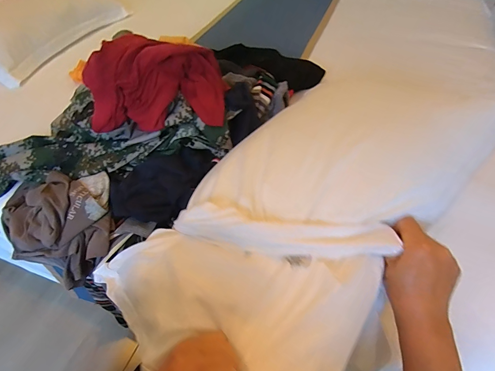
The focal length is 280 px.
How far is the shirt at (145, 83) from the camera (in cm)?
55.9
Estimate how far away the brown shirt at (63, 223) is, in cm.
61.4
